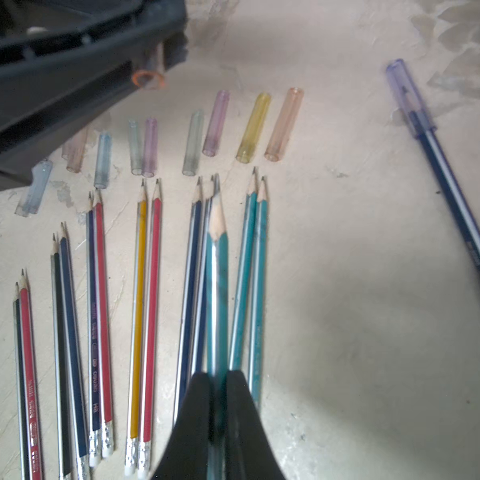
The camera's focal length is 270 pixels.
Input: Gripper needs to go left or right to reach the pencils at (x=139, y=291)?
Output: left
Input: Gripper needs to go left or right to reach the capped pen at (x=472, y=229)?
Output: right
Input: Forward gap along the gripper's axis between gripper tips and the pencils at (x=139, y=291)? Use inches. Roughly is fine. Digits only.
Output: 4
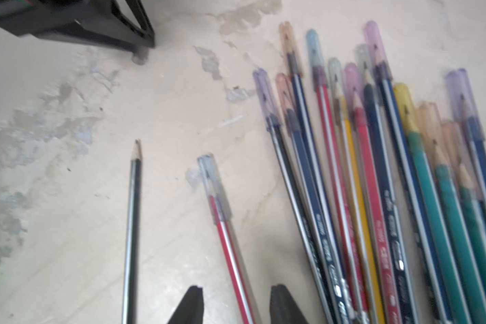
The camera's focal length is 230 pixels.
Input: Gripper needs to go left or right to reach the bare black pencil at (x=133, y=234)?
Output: left
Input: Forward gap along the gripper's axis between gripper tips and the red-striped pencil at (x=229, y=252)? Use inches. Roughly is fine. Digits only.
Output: 2
